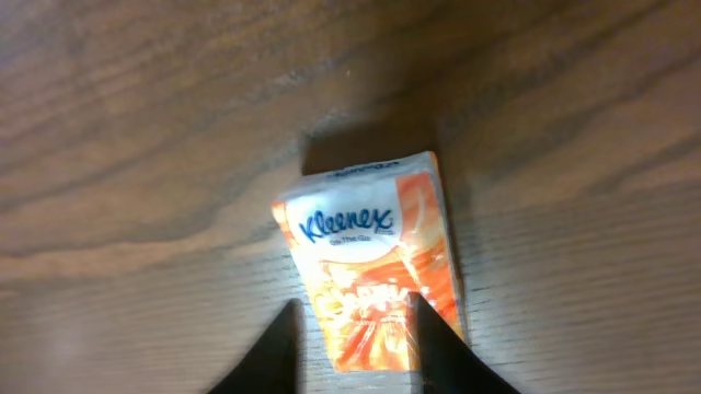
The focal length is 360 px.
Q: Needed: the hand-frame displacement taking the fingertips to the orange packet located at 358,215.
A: right by 0.003 m, up by 0.021 m, forward by 0.023 m
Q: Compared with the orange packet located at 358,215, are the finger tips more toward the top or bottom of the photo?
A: bottom
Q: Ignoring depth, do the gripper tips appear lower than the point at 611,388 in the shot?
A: no
